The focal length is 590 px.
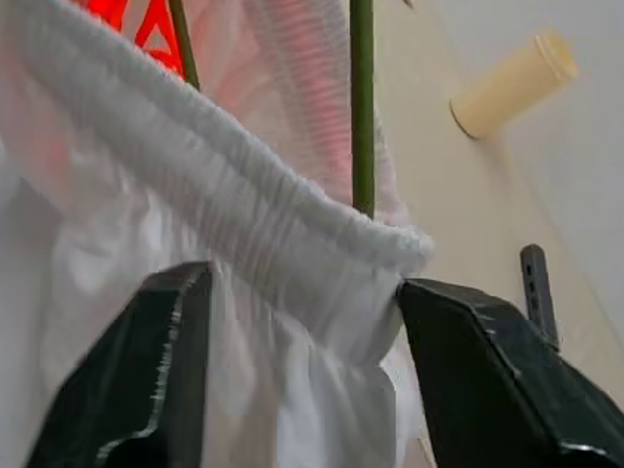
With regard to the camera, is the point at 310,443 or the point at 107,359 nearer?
the point at 107,359

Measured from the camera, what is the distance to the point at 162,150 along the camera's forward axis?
12.1 cm

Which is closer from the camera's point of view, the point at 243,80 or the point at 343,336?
the point at 343,336

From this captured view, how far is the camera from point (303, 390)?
0.10 meters

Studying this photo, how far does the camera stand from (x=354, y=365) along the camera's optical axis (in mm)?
103

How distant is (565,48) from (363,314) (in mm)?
616

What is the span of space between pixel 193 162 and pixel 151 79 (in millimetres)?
19

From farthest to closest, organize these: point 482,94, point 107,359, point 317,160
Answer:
1. point 482,94
2. point 317,160
3. point 107,359

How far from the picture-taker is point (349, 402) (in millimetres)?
104

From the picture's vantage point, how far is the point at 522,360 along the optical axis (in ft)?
0.23

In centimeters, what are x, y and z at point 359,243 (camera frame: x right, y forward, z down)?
(0.8, 9.7, 0.2)

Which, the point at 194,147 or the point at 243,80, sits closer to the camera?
the point at 194,147

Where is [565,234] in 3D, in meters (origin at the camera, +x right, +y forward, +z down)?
(0.294, 0.704, 0.001)

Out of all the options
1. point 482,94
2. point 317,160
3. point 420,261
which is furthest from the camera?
point 482,94

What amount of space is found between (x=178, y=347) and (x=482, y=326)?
3.8cm

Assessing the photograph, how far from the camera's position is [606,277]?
2.231 feet

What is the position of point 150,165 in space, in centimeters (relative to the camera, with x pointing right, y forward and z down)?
(-3.5, 12.5, -1.5)

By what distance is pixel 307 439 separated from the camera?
103 mm

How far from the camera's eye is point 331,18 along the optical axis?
0.544ft

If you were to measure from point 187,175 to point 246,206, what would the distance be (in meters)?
0.02

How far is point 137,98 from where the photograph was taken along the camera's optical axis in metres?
0.12

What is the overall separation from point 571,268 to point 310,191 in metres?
0.66
